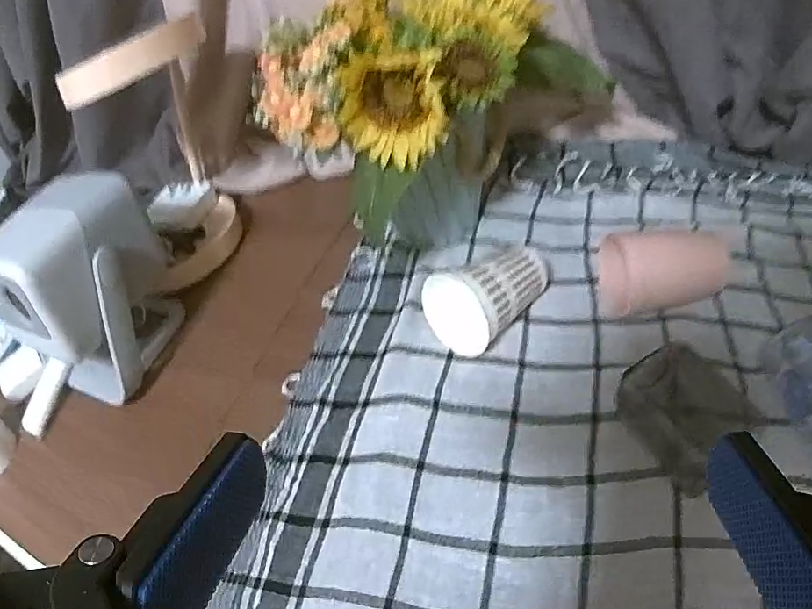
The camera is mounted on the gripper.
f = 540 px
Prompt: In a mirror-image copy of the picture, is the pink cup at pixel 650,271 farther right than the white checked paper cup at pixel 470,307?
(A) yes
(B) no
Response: (B)

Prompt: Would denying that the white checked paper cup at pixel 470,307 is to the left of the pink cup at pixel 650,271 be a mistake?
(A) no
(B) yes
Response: (B)

